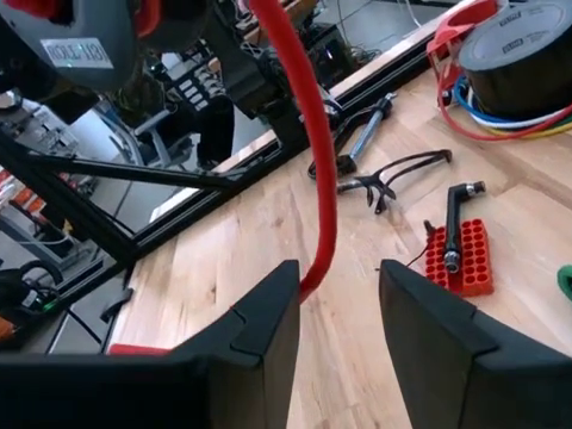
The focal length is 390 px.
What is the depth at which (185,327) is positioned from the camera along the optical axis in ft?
1.514

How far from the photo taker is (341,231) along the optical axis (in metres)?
0.421

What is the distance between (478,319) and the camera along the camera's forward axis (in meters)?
0.068

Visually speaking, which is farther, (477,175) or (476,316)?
(477,175)

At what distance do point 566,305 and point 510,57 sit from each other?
0.737ft

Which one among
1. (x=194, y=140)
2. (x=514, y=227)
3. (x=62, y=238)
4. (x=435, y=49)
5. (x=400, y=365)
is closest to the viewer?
(x=400, y=365)

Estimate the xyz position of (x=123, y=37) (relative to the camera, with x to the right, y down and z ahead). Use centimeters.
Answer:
(-4.5, -4.9, 10.7)

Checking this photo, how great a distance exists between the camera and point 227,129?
2.645 metres

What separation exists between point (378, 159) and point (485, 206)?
0.577ft

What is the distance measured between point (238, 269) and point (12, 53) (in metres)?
0.342

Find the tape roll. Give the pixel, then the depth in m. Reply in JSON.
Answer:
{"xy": [521, 54], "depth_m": 0.329}

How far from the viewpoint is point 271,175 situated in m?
0.632

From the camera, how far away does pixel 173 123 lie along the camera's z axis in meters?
2.509

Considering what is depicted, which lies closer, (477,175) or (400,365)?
(400,365)

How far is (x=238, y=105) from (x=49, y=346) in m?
2.658

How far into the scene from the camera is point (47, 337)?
105.63 inches

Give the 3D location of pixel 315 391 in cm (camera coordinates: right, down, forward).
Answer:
(2.3, 13.6, 29.7)

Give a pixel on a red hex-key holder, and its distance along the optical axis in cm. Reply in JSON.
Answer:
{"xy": [474, 254], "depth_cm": 28.1}

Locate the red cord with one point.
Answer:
[324, 179]

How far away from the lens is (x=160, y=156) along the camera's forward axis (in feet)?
8.380
